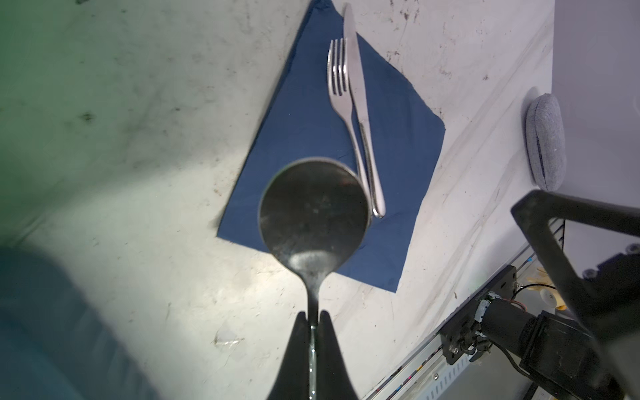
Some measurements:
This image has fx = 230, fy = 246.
Question: I want to add a text label beside the knife at pixel (356, 77) on its side facing the gripper. Should it go to the right or left of the knife at pixel (356, 77)?
A. left
B. right
Answer: A.

Question: From the camera's perspective, should a hand pushing the knife at pixel (356, 77) sideways away from the gripper start on its right or left side?
A. left
B. right
Answer: A.

